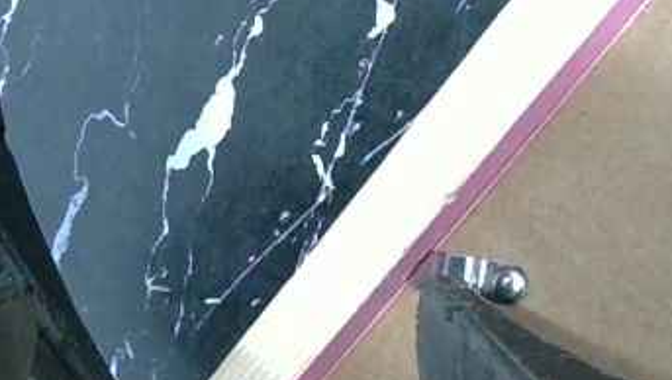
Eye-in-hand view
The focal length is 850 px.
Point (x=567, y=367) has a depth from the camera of 10.3 cm.
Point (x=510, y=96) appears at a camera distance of 14.4 cm.
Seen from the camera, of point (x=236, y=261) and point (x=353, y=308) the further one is point (x=236, y=261).
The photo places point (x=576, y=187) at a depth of 14.4 cm.
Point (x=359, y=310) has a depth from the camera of 15.8 cm.
